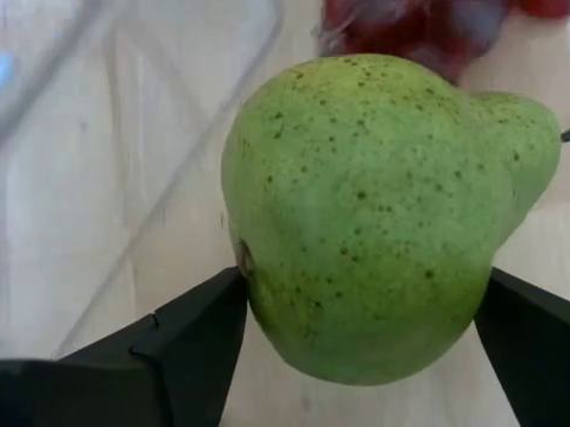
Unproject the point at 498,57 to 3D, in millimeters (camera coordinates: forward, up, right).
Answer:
(155, 66, 90)

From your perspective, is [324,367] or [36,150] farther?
[36,150]

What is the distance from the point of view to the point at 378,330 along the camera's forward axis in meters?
0.075

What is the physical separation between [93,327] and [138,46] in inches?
4.58

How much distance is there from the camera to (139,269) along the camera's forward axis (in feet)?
0.500

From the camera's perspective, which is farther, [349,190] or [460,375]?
[460,375]

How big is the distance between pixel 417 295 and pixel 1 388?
62 mm

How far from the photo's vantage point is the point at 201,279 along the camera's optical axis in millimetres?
149

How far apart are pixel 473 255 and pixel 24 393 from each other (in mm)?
73

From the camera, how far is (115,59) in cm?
17.0

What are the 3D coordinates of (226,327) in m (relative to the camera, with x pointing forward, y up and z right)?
(0.089, -0.026, -0.013)

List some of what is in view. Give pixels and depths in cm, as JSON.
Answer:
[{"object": "green pear", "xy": [384, 214], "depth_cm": 7.0}]

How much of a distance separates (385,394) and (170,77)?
5.96 inches

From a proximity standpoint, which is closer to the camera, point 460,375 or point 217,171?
point 460,375

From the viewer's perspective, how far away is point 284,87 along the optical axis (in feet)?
0.270

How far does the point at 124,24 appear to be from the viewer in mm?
173

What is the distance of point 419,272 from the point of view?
7.1cm

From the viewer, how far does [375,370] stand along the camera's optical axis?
8.2 centimetres
